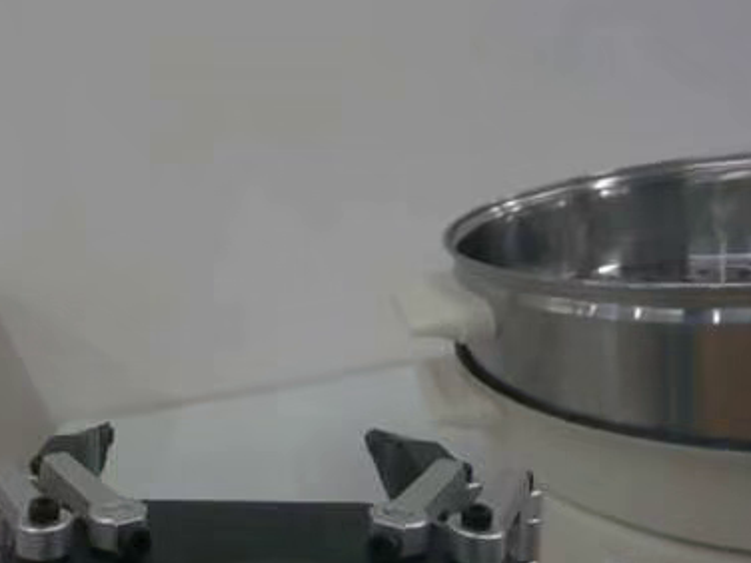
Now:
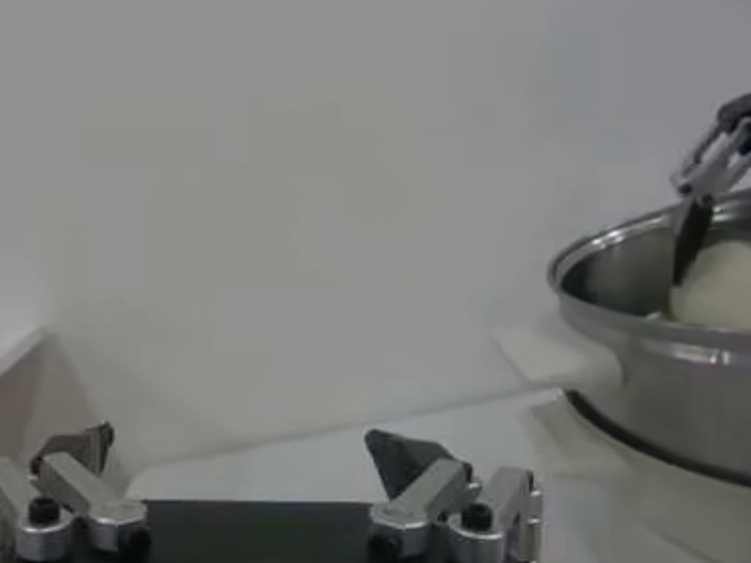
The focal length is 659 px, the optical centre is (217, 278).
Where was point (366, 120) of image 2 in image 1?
[299, 86]
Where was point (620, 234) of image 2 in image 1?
[516, 204]
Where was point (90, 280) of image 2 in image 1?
[21, 234]
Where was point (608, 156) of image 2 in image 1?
[526, 134]
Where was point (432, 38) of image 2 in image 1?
[365, 8]
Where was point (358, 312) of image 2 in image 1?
[284, 275]
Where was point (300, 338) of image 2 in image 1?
[227, 299]
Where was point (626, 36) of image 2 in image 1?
[548, 18]
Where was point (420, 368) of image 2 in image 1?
[342, 332]
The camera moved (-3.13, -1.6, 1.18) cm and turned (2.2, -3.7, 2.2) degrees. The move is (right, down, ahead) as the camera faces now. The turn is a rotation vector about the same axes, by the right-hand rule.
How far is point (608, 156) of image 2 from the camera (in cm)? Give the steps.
In image 1: (526, 134)
Lens distortion: small
With the camera's turn undone = (526, 134) rotated by (-2.2, 3.7, -2.2) degrees = (571, 143)
Disparity in x = 571 − 608 = -37 px
Pixels from centre = 571 − 217 = 354 px
Depth = (focal length × move right − pixels from centre × move ahead) / disparity = (659 × (-3.13) − 354 × 1.18) / (-37) = (-2062.67 − 417.72) / (-37) = -2480.39 / (-37) = 67.0 cm
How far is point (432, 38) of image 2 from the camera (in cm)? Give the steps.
In image 1: (365, 8)
Lens distortion: small
With the camera's turn undone = (365, 8) rotated by (-2.2, 3.7, -2.2) degrees = (398, 27)
Disparity in x = 398 − 432 = -34 px
Pixels from centre = 398 − 217 = 181 px
Depth = (focal length × move right − pixels from centre × move ahead) / disparity = (659 × (-3.13) − 181 × 1.18) / (-34) = (-2062.67 − 213.58) / (-34) = -2276.25 / (-34) = 66.9 cm
